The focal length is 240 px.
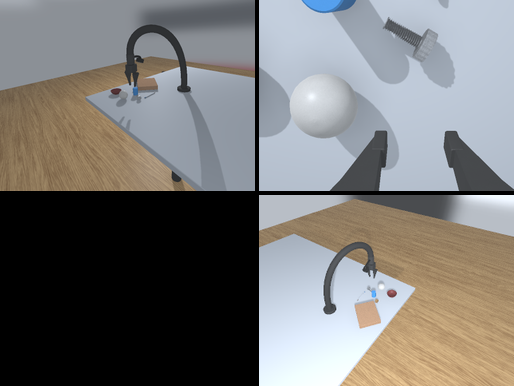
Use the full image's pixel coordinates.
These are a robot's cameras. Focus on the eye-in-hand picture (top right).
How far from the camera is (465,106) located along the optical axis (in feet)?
0.821

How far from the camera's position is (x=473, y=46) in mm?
227

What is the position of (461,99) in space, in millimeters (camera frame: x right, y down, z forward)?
(80, 4, 248)

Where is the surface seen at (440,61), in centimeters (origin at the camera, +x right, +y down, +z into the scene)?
(5.4, -3.4, 23.5)

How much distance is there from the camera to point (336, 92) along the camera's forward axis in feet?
0.671

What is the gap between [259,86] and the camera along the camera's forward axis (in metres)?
0.258

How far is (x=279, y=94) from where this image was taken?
0.851ft

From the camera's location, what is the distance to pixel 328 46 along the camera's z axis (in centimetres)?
23.7

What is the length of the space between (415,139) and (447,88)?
0.228ft

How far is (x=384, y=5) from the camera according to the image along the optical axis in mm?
220

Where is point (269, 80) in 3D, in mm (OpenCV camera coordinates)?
(-120, -15, 254)

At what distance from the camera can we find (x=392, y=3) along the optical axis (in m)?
0.219

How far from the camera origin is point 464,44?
227 mm
